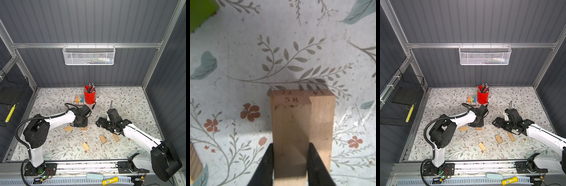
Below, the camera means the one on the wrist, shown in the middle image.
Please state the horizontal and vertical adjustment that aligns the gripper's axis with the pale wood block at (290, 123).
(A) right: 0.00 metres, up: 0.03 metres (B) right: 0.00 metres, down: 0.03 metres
A

